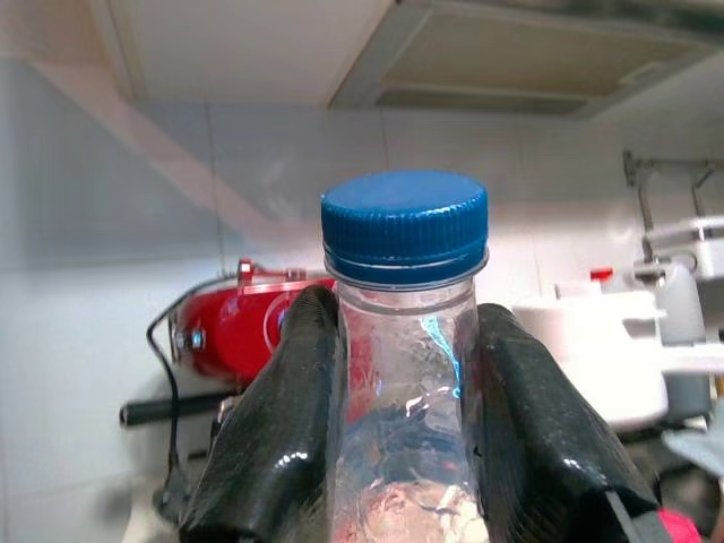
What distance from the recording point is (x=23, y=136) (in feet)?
1.834

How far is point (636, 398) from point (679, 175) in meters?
0.679

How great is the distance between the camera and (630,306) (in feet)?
1.946

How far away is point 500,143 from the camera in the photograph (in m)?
0.849

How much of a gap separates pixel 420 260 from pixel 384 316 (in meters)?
0.013

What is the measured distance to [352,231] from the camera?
72mm

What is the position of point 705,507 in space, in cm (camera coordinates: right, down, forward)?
(31.9, 22.2, 43.3)

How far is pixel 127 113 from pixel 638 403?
76.0 cm

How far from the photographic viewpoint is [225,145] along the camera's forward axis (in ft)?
2.136

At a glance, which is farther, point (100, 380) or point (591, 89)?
point (591, 89)

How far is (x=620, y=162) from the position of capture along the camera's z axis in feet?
3.132

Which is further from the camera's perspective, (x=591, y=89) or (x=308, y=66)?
(x=591, y=89)

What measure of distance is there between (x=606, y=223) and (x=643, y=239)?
0.344 ft

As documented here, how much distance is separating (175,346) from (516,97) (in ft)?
2.279

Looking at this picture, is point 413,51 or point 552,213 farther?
point 552,213

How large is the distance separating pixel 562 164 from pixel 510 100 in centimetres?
17.5

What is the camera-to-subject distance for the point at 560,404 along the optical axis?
62 mm

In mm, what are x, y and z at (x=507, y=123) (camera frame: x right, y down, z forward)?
(264, -275, 859)

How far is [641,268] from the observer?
816 millimetres

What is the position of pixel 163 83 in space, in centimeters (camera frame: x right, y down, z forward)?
(-26.0, -24.2, 58.9)

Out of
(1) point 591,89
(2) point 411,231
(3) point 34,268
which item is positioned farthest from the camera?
(1) point 591,89

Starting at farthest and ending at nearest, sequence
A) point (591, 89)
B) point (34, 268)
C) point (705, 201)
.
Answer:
point (705, 201), point (591, 89), point (34, 268)

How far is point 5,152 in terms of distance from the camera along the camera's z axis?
0.551m
